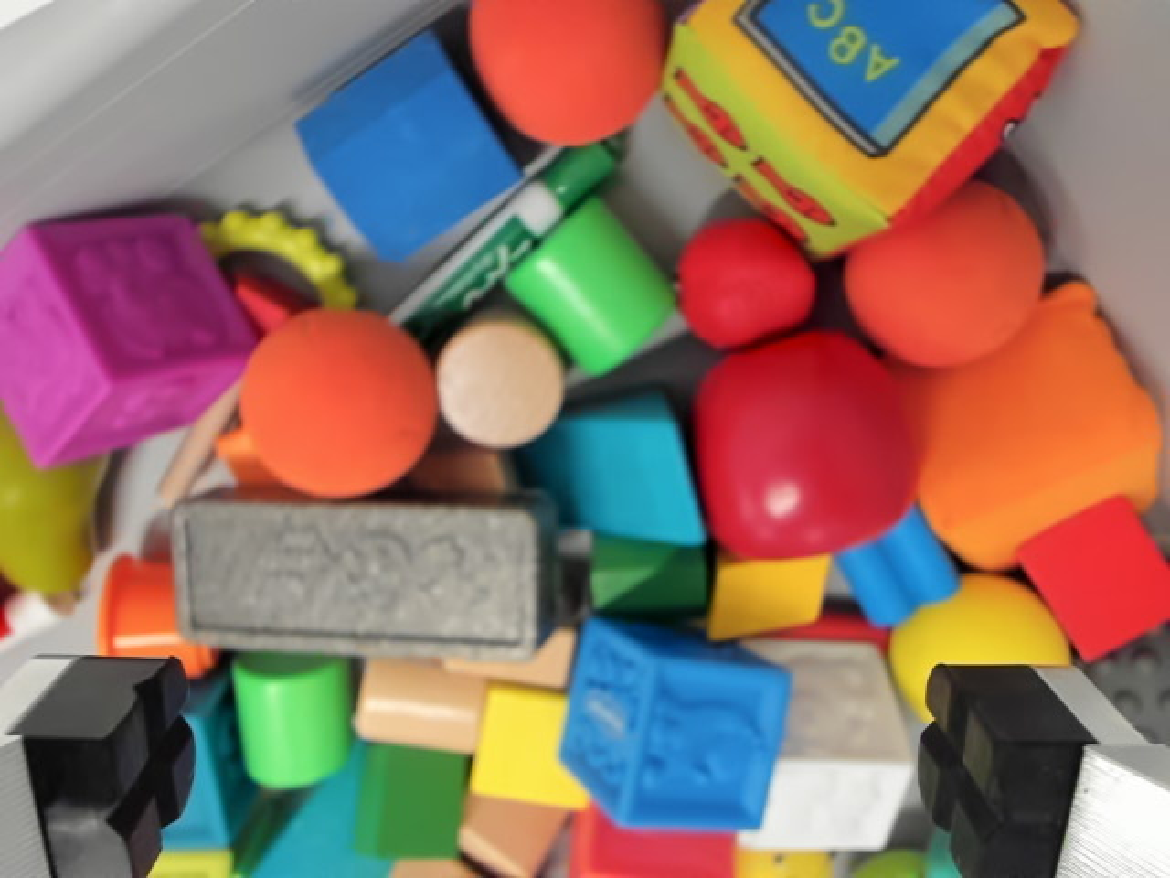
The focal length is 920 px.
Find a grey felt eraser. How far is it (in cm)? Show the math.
Position in the image: (286, 571)
Edges: (175, 571), (557, 576)
Size in pixels = sqrt((557 - 175)^2 + (576 - 571)^2) = 382 px
Physical size: about 13.0 cm
Depth = focal length * physical size / size in pixels = 920 * 13.0 / 382 = 31.3 cm
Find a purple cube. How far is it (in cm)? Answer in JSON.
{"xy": [123, 324], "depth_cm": 27.2}
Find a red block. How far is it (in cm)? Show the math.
Position in the image: (1094, 566)
Edges: (1067, 519), (1138, 636)
Size in pixels = sqrt((1138 - 1067)^2 + (636 - 519)^2) = 137 px
Physical size: about 4.7 cm
Depth = focal length * physical size / size in pixels = 920 * 4.7 / 137 = 31.6 cm
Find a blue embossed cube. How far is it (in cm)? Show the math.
Position in the image: (671, 739)
Edges: (568, 714), (777, 750)
Size in pixels = sqrt((777 - 568)^2 + (750 - 714)^2) = 212 px
Physical size: about 7.4 cm
Depth = focal length * physical size / size in pixels = 920 * 7.4 / 212 = 32.1 cm
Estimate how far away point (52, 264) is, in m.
0.265
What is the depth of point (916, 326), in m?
0.296
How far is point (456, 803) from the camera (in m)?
0.360
